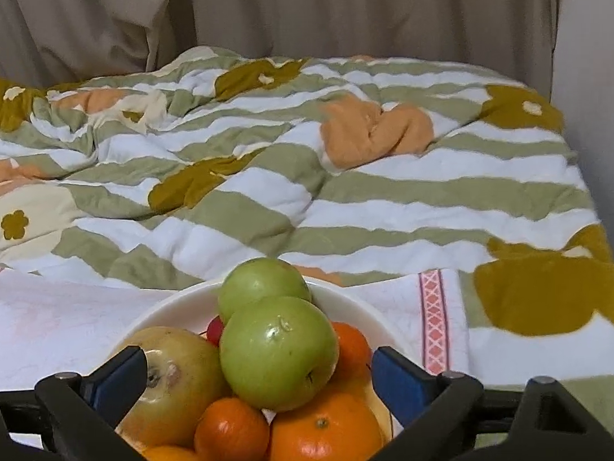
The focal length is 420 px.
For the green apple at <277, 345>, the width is 5.4 cm.
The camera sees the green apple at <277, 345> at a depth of 17.9 cm.
